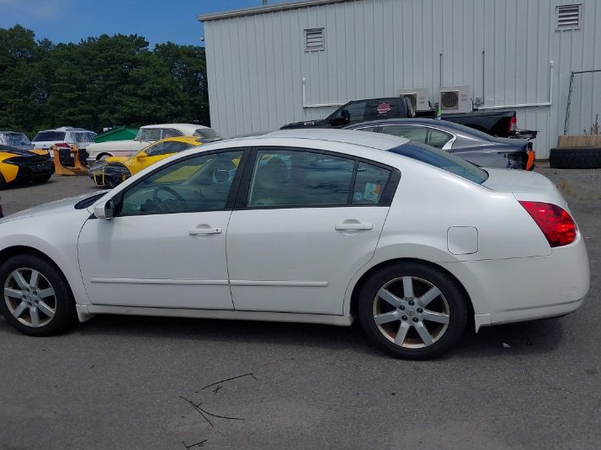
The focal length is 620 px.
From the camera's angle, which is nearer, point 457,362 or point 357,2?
point 457,362

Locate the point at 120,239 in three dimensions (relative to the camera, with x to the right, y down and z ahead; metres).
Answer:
(-1.33, 0.11, 4.60)

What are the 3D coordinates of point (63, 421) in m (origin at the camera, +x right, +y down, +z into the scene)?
(-1.38, 1.15, 3.63)

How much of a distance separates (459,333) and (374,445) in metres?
1.13

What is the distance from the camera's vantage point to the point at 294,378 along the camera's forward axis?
404cm

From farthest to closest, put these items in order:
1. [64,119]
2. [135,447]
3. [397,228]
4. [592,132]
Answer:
[64,119] → [592,132] → [397,228] → [135,447]

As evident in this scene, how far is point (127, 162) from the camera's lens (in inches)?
608

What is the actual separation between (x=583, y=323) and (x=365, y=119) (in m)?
12.2

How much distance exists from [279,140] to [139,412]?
6.78 ft

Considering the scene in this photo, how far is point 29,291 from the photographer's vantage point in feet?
16.1

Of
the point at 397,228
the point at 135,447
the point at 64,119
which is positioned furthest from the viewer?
the point at 64,119

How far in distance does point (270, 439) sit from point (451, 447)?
0.95 metres

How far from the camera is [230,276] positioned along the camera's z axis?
437 centimetres

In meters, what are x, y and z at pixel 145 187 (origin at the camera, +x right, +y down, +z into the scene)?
(-1.18, -0.28, 4.69)

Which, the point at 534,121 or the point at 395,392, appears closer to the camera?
the point at 395,392

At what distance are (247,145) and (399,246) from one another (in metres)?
1.36

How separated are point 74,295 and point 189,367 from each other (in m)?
1.20

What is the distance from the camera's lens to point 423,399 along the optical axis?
3667 millimetres

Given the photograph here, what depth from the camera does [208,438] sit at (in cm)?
337

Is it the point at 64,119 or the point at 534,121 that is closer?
the point at 534,121

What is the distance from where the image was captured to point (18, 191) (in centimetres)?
1638

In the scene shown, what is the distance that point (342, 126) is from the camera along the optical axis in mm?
14483

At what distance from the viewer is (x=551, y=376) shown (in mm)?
3897
